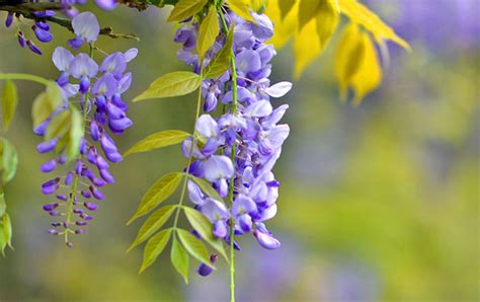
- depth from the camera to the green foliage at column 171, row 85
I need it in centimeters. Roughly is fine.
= 81
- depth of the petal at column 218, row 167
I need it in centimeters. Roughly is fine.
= 79
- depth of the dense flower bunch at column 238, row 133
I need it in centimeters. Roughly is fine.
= 82
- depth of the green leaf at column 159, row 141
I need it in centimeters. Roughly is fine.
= 80
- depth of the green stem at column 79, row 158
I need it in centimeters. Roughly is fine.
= 80
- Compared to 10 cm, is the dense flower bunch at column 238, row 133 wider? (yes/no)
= no
